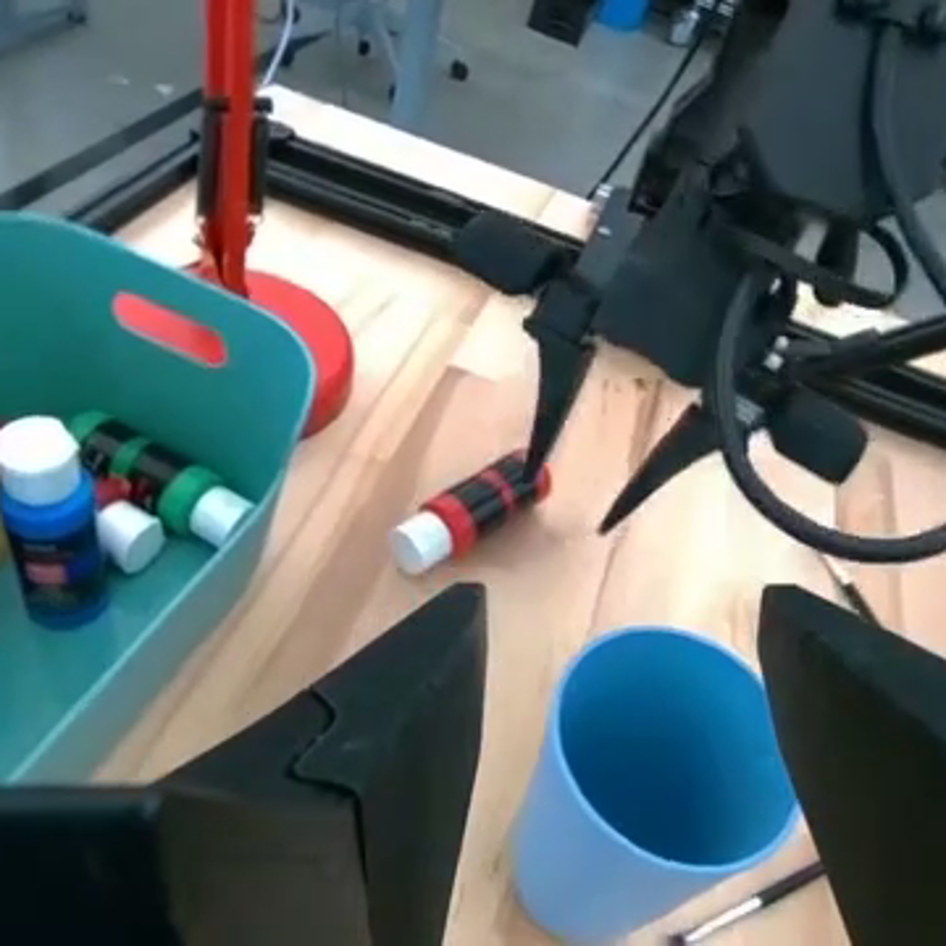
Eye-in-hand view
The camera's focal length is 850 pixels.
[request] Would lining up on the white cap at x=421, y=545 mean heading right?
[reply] nope
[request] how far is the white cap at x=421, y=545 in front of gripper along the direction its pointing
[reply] approx. 29.5 cm
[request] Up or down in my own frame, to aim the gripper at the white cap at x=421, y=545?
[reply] down
